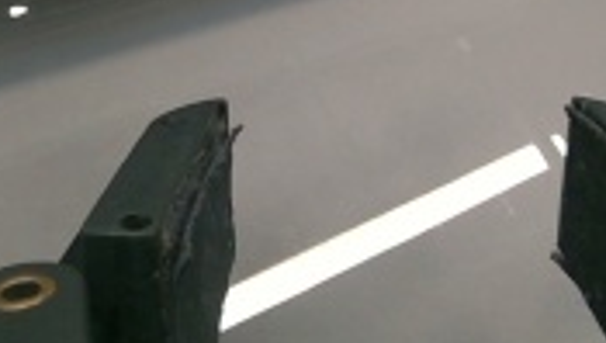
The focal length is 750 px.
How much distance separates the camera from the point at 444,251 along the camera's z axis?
0.130 m

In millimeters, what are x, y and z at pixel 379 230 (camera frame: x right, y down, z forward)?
(13, 10, 129)

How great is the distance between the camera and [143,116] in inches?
5.18

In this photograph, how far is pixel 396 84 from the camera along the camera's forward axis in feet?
0.475

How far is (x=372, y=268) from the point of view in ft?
0.412

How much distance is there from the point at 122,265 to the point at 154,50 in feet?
0.286

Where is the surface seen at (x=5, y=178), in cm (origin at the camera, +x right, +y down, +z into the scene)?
(-4.8, 0.1, 12.2)

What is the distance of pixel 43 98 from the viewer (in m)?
0.130

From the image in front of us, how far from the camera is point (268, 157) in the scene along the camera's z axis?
0.132 meters

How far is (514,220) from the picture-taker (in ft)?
0.442

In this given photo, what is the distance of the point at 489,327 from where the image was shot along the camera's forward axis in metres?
0.124

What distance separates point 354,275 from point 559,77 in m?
0.064

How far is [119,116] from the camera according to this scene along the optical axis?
131 millimetres

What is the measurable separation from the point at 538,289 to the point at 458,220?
1.8cm

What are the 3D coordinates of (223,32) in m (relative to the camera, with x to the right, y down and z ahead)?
(-0.015, -0.027, 0.143)

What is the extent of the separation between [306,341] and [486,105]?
0.060 m
